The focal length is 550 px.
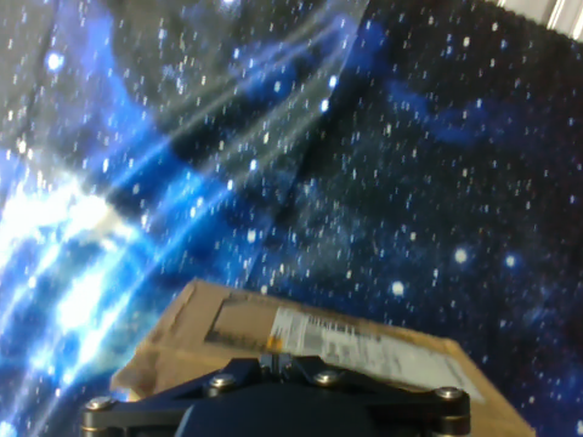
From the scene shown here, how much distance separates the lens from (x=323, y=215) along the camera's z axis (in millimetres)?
413

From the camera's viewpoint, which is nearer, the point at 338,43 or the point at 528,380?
the point at 338,43

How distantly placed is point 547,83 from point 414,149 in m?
0.104

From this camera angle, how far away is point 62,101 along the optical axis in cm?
40.5

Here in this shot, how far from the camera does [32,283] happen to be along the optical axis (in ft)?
1.380

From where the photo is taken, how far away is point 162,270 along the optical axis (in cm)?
41.4

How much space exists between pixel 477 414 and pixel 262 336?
0.126 meters

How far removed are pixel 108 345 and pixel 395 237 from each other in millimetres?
233

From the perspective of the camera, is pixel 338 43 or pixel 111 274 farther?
pixel 111 274

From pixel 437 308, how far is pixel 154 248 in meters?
0.218

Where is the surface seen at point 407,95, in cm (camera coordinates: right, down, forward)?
(8.4, -9.0, 39.9)

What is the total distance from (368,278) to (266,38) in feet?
0.630

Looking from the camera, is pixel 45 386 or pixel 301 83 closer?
pixel 301 83

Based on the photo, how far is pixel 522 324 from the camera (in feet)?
1.383

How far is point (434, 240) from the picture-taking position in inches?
16.28

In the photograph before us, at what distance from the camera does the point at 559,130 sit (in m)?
0.401

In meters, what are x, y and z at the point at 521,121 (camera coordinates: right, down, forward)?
(0.167, -0.070, 0.401)

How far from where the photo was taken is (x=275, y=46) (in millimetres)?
393

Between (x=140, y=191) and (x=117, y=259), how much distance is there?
0.055 metres

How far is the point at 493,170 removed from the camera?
1.332 feet

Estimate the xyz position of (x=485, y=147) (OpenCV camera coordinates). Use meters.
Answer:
(0.142, -0.052, 0.404)
